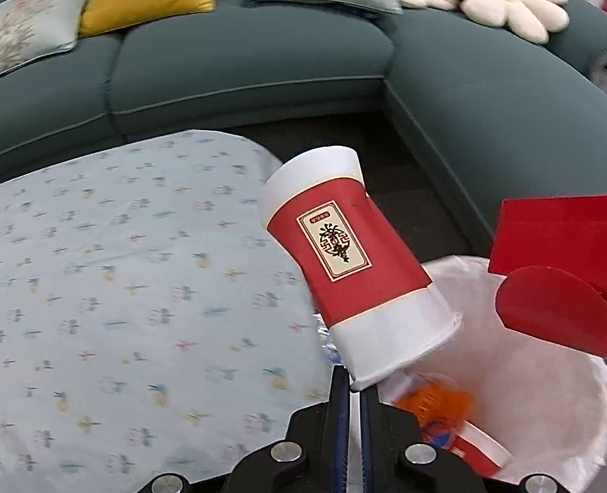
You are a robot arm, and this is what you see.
* **the bin @ column 598, row 388 depth value:** 26 centimetres.
* **farther object (the red carton @ column 573, row 276 | the paper cup @ column 353, row 261):** The red carton.
* **sensor-to-table @ column 39, row 338 distance:** 30 centimetres.
* **the spot at pixel column 181, row 100 compared to the spot at pixel column 167, row 457, nearer:** The spot at pixel column 167, row 457.
